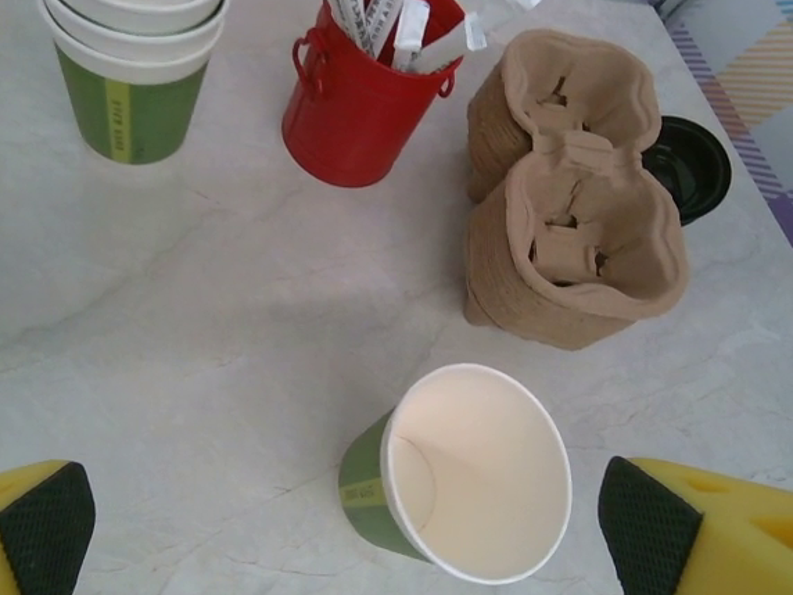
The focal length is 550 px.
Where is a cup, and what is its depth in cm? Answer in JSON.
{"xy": [455, 483], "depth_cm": 31.0}
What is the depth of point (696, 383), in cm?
43.7
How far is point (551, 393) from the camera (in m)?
0.387
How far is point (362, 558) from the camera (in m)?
0.301
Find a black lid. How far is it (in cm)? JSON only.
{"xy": [689, 162], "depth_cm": 44.2}
